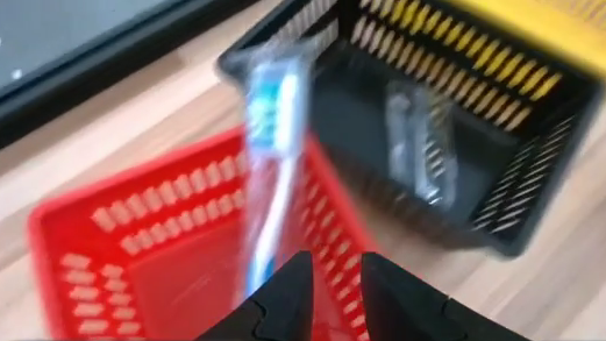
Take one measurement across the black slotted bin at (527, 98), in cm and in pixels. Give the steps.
Actual span ≈ 15.5 cm
Edge pixels: (255, 26), (561, 182)
Span in the image = √((561 - 255)² + (182 - 26)²) = 343 px
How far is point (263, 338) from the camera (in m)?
0.061
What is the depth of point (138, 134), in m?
0.219
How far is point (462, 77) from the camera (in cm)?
21.5
